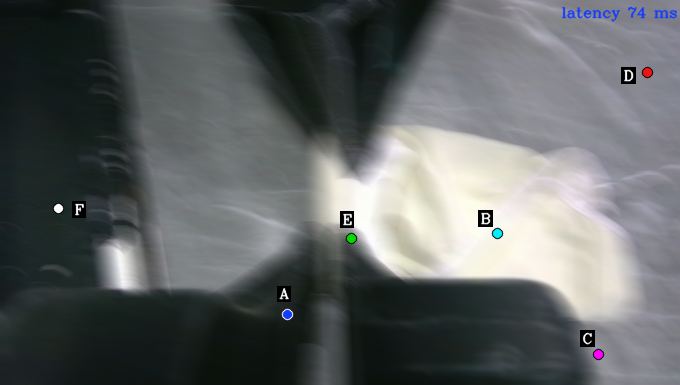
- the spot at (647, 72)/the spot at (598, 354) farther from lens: the spot at (647, 72)
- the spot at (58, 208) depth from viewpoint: 0.14m
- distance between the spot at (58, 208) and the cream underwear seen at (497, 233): 0.20m
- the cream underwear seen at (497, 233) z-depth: 0.18m
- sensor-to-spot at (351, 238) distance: 0.13m
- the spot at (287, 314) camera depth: 0.07m
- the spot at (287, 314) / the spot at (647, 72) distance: 0.34m
